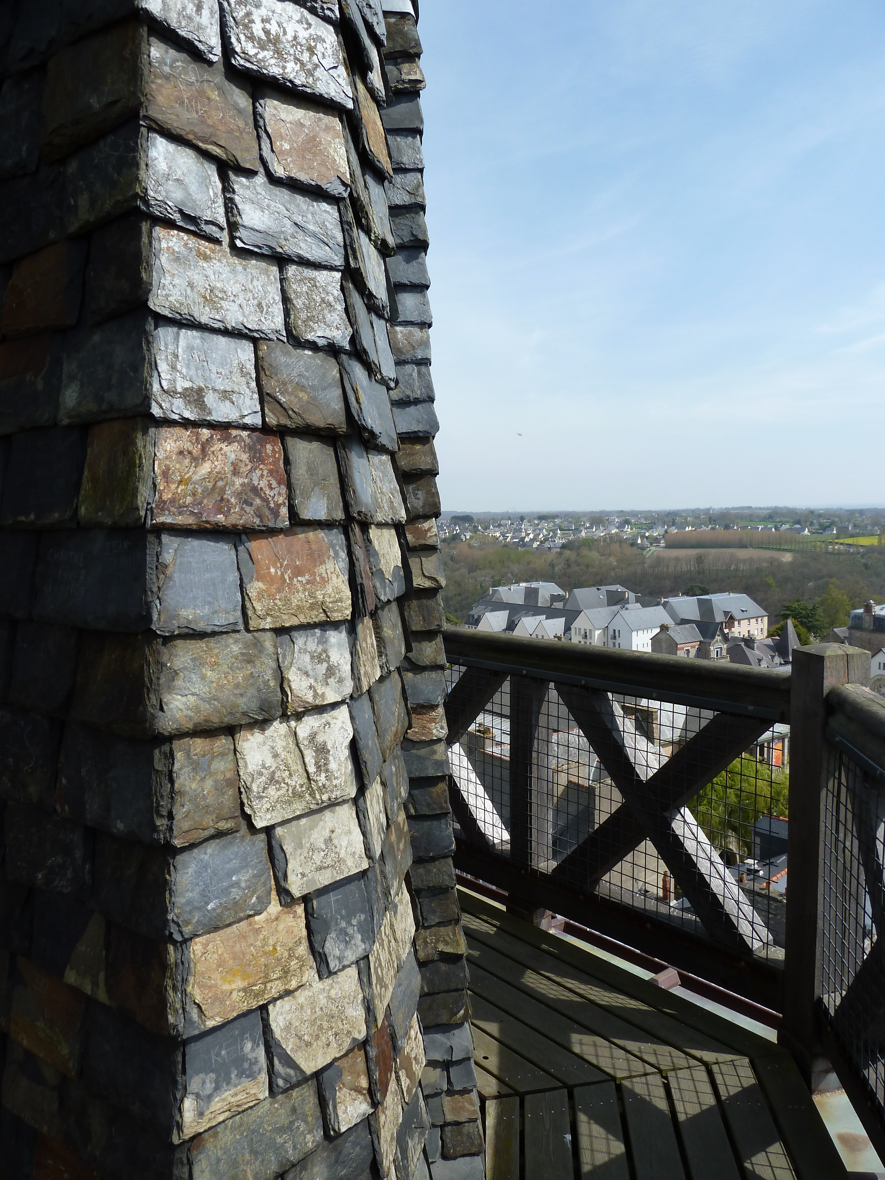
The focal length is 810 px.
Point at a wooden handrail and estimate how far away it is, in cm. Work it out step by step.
Position in the image: (629, 672)
Edges: (445, 643), (787, 698)
Size in the image = √((787 - 445)² + (698 - 643)²) = 346 px
Physical size ≈ 99.0 cm
Distance = focal length × physical size / size in the image = 810 × 99.0 / 346 = 231.8 cm
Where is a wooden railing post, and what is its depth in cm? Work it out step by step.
Position in the image: (809, 834)
Edges: (809, 1079), (823, 643)
Size in the image = √((823 - 809)² + (1079 - 643)²) = 436 px
Physical size ≈ 107.7 cm
Distance = focal length × physical size / size in the image = 810 × 107.7 / 436 = 200.1 cm
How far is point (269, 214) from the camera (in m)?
1.12
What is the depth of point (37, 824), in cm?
116.2
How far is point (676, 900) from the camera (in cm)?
235.3
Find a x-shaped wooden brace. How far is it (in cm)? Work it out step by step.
Position in the image: (667, 812)
Edges: (596, 689), (740, 947)
Size in the image = √((740 - 596)² + (947 - 689)²) = 295 px
Physical size ≈ 83.3 cm
Distance = focal length × physical size / size in the image = 810 × 83.3 / 295 = 228.7 cm
